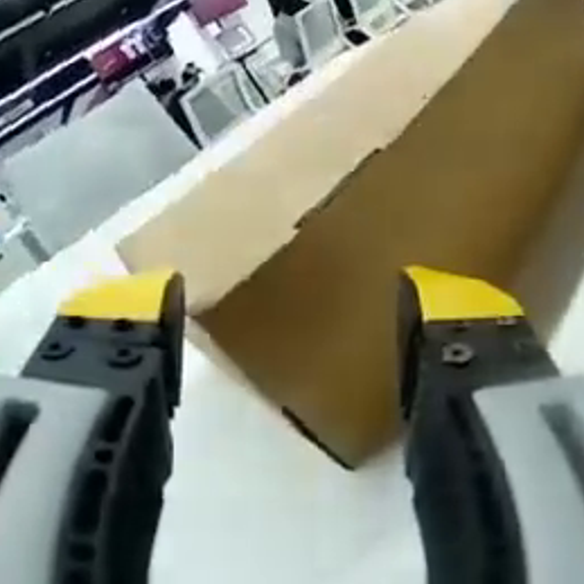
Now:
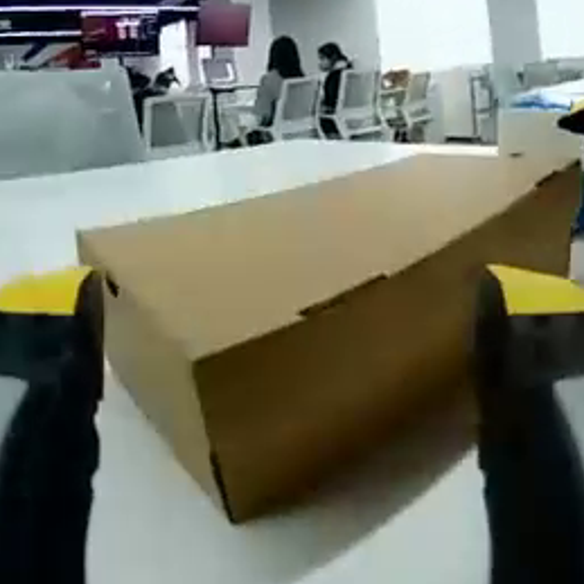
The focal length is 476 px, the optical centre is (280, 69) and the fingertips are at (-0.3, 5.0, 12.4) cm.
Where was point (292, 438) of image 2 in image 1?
[368, 359]
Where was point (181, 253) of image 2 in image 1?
[195, 219]
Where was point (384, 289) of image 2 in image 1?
[388, 158]
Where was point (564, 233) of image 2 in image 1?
out of view
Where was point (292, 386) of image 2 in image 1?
[334, 302]
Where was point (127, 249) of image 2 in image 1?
[160, 239]
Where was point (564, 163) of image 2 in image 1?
out of view
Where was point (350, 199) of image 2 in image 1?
[346, 90]
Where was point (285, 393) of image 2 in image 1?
[330, 313]
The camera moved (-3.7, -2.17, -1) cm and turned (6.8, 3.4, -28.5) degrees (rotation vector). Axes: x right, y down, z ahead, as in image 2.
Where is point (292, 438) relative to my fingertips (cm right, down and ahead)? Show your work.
In image 1: (368, 359)
Lens distortion: too large to triangulate
Depth by eye ≈ 13.5 cm
Right of the camera ≈ 0.4 cm
Down from the camera ≈ 13.4 cm
Offset = (right, down, depth) - fingertips = (0.4, 13.4, 13.5) - (-0.3, 5.0, 12.4) = (0.7, 8.4, 1.1) cm
Would closing now pinch that exact spot? no
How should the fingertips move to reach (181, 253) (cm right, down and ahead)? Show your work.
In image 1: (195, 219)
Lens distortion: significant, but it mostly cancels in the depth
With the camera's turn undone = (195, 219) rotated by (-6.8, -3.4, 28.5) degrees = (83, 214)
Disparity in x = 83 - 181 = -98 px
Pixels from centre = 83 - 280 = -197 px
Depth = (focal length * move right - pixels from centre * move ahead) / disparity = (476 * (-3.7) - (-197) * (-1)) / (-98) = (-1761.2 - 197) / (-98) = -1958.2 / (-98) = 20.0 cm
Right of the camera ≈ -4.5 cm
Down from the camera ≈ 8.3 cm
Offset = (right, down, depth) - fingertips = (-4.5, 8.3, 20.0) - (-0.3, 5.0, 12.4) = (-4.2, 3.3, 7.6) cm
Would closing now pinch that exact spot? no
